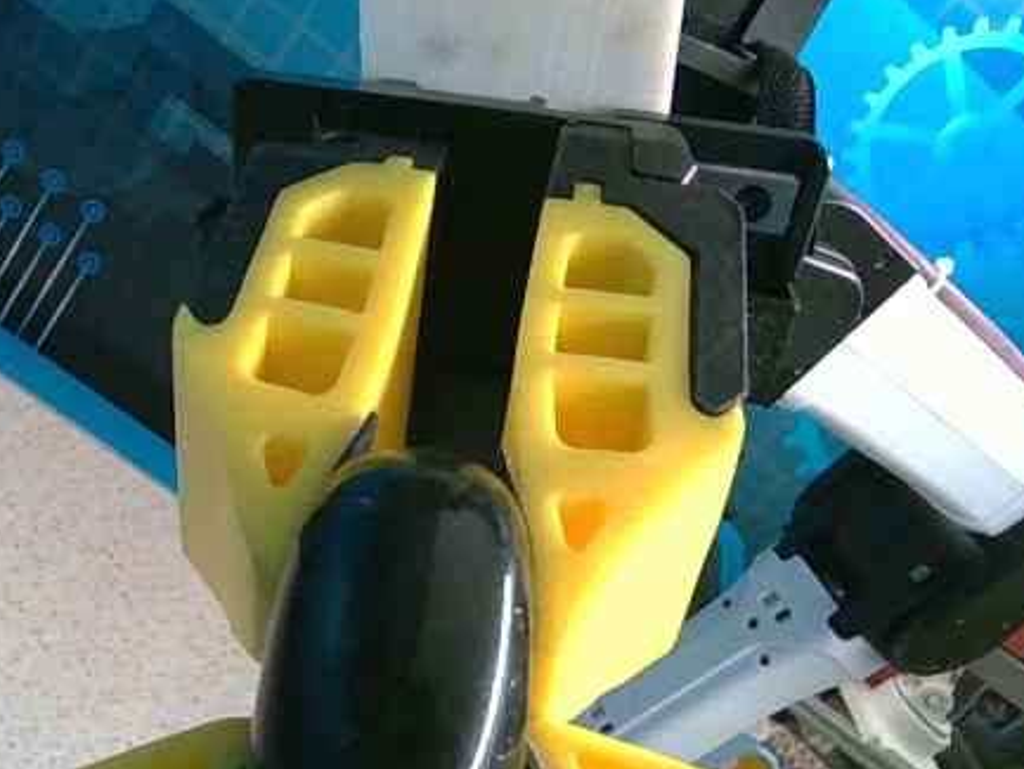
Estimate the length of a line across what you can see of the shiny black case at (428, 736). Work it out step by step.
Real size ≈ 1.9 cm
Edge pixels: (255, 714), (525, 749)
Size in pixels = √((525 - 255)² + (749 - 714)²) = 272 px
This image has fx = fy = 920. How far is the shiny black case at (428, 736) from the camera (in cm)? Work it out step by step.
Depth = focal length · real size / size in pixels = 920 · 1.9 / 272 = 6.4 cm
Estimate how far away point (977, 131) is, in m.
0.618
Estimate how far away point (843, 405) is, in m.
0.310
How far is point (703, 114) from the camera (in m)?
0.228
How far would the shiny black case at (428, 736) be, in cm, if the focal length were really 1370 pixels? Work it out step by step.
Depth = focal length · real size / size in pixels = 1370 · 1.9 / 272 = 9.6 cm
